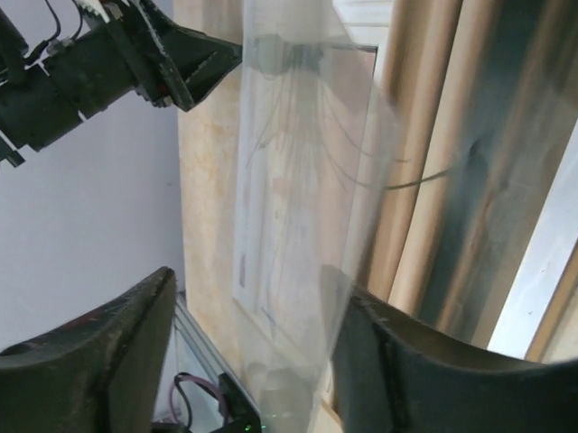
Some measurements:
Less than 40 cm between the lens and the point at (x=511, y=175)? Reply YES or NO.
YES.
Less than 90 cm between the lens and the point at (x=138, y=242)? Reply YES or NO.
YES.
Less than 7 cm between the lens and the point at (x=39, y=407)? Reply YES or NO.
YES.
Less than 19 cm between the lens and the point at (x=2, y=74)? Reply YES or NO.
NO.
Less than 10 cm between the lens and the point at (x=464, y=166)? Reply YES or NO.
NO.
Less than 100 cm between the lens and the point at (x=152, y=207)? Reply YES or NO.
YES.
